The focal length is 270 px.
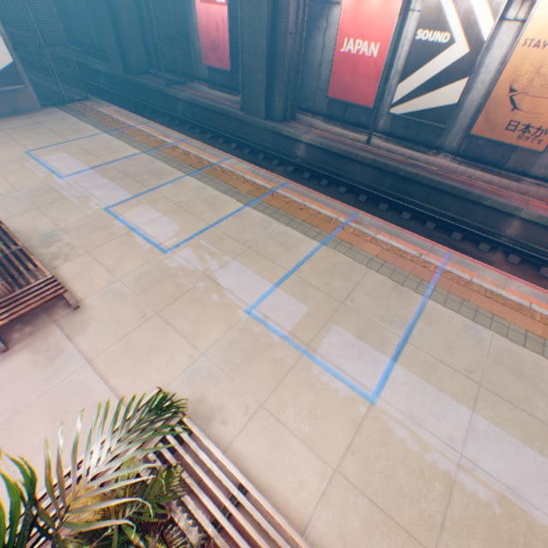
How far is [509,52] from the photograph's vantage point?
9.77m

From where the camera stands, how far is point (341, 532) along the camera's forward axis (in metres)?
3.74

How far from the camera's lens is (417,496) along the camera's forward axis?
4.05 m

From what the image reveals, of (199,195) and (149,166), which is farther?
(149,166)

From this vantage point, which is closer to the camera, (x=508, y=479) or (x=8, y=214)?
(x=508, y=479)

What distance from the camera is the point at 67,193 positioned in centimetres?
909

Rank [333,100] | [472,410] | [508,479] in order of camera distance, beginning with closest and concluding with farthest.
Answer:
[508,479], [472,410], [333,100]

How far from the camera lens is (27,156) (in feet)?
35.3

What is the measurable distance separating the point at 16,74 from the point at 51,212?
982cm

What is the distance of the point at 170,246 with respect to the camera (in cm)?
759

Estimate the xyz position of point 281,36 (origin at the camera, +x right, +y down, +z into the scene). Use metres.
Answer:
(0.34, -11.03, 12.72)

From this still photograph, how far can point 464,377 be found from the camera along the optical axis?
5402mm

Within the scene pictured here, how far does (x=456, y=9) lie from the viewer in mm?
9992

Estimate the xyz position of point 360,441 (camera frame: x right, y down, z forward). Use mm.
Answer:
(1432, 2759, 4516)

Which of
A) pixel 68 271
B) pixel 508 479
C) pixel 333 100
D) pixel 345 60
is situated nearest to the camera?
pixel 508 479

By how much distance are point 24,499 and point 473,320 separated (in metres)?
7.90

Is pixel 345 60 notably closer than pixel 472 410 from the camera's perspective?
No

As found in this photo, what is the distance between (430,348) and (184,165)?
10516mm

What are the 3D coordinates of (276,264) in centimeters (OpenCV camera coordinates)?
(8, -26, 733)

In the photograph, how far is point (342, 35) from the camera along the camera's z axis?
41.3 feet

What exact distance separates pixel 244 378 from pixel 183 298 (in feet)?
7.89

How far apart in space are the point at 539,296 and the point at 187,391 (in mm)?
8847

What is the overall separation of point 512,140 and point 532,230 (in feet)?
12.2
